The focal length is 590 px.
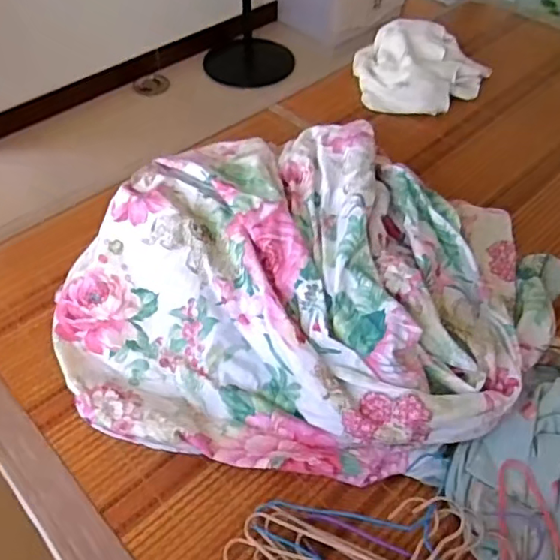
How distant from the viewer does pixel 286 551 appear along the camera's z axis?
749 millimetres

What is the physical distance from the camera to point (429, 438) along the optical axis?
792mm

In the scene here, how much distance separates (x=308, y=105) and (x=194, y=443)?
90.2 cm

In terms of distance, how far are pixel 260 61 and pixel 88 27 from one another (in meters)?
0.67

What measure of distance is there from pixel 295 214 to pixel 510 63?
35.09 inches

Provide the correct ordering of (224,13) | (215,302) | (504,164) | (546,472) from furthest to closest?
(224,13) → (504,164) → (215,302) → (546,472)

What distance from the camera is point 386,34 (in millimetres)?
1455

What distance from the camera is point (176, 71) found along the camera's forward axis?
2400mm

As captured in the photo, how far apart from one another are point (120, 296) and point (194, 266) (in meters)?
0.12

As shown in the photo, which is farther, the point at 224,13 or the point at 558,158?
the point at 224,13

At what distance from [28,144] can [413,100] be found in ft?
5.00

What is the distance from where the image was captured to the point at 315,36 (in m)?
2.60

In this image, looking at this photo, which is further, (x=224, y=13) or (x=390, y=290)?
(x=224, y=13)

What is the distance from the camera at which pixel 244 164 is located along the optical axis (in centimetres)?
100.7

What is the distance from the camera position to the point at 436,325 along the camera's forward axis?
813 mm

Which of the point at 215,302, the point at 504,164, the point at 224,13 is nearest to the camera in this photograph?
the point at 215,302

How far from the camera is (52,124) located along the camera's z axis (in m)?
2.24

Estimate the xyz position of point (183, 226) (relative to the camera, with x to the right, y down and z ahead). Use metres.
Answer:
(-0.146, -0.081, 0.896)

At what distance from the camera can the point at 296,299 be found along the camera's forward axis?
86.6 cm

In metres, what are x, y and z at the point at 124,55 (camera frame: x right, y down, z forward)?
(-0.606, -0.874, 2.298)

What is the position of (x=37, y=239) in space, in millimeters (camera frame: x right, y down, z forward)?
(-464, -78, 1129)

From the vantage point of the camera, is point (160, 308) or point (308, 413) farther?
point (160, 308)

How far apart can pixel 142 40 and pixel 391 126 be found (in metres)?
1.37
